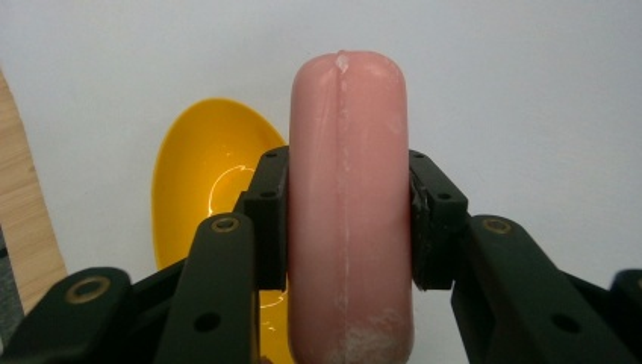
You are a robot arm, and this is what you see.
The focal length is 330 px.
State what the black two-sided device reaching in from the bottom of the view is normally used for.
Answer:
It is a gripper, used for grasping and holding objects.
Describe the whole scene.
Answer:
A black gripper holds a smooth, pink, rounded bar-like object with a seam running along it. Behind it, a shiny yellow bowl-like dish rests on a white surface, with a strip of light wood visible at the left edge.
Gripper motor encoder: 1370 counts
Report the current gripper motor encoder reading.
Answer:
The gripper motor encoder reads 1370 counts.
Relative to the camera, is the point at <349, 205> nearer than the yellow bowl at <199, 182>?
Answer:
Yes
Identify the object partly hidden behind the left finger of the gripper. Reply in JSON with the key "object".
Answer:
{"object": "yellow bowl"}
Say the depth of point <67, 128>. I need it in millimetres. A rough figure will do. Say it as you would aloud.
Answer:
Two hundred fourteen millimetres
